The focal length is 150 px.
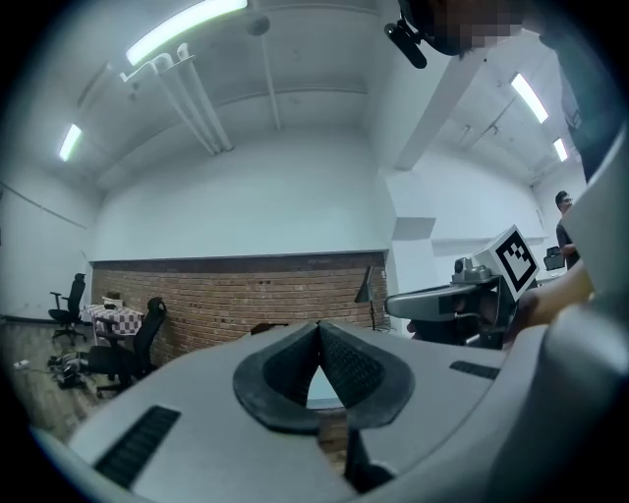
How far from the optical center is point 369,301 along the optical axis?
94.1cm

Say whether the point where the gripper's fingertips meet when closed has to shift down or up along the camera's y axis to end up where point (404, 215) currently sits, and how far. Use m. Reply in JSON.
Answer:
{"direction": "up", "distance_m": 0.319}

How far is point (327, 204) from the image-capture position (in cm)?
131.7

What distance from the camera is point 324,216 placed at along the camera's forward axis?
128.7cm

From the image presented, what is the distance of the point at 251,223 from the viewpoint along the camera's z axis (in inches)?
50.07

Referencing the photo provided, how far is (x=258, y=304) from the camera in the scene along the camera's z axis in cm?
123.0

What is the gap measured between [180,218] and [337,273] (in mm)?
1775

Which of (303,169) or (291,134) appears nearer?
(303,169)

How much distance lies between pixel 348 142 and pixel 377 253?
1.345 metres

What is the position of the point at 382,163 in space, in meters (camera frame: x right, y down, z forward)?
(0.690, -0.885, 1.332)

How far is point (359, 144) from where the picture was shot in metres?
1.533

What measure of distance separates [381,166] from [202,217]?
1800 millimetres

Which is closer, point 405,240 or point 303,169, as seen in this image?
point 405,240

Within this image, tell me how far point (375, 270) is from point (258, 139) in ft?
6.731

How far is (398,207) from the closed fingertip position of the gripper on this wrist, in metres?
1.217

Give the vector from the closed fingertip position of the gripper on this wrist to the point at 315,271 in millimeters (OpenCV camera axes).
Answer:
(-4, 142, 1194)

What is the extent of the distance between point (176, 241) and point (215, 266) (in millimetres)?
549

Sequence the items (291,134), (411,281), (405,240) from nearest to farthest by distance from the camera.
(411,281)
(405,240)
(291,134)

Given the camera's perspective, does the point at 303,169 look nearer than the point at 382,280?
No

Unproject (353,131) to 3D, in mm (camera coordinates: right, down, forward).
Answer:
(489, -1539, 1605)

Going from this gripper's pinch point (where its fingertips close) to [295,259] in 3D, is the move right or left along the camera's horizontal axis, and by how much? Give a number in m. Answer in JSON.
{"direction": "left", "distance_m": 0.190}

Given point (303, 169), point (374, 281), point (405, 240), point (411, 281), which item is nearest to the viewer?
point (411, 281)

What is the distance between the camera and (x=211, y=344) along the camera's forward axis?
1120 millimetres

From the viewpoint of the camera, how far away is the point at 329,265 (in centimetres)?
131.8

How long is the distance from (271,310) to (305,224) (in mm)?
809

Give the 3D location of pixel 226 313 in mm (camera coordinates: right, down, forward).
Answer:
(-825, 598, 1200)

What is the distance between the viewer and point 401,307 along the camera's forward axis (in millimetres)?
149
